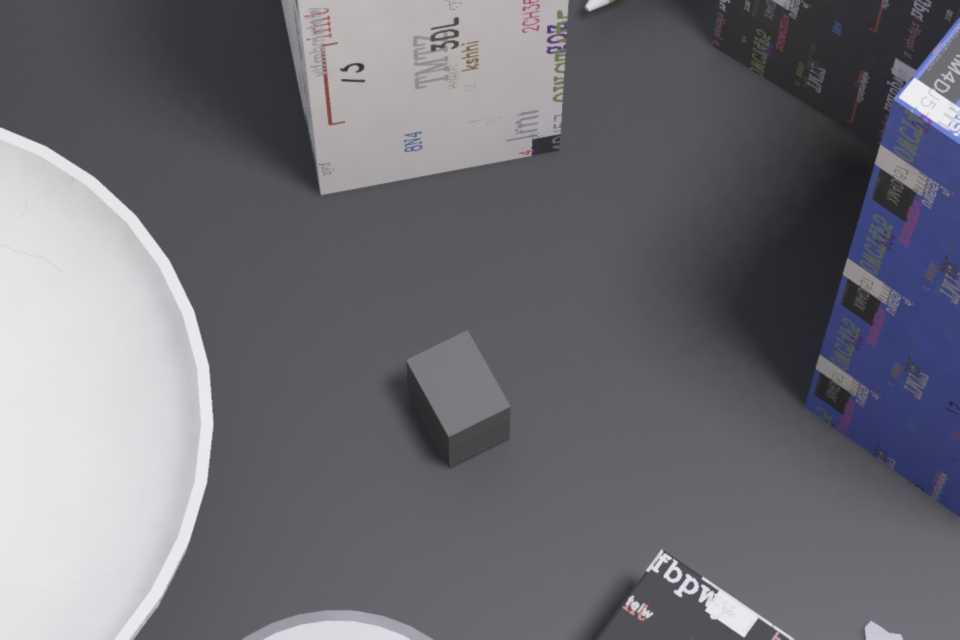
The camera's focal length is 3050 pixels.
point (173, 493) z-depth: 31.6 inches
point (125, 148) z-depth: 34.3 inches
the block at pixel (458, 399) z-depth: 32.1 inches
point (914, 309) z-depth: 29.2 inches
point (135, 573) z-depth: 31.5 inches
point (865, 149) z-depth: 34.3 inches
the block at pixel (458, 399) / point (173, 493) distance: 3.1 inches
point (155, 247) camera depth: 31.6 inches
